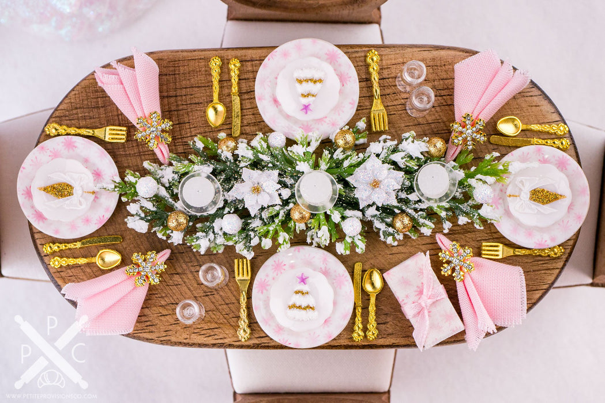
Please tell me how long the pink linen napkin at [134, 91] is.
Answer:
1 inch.
Can I get the width of the white plate with pink stars at [297, 270]?
Answer:
1 inch.
So how long's the folded pink napkin at [484, 292]?
A) 1 inch B) 2 inches
Answer:
A
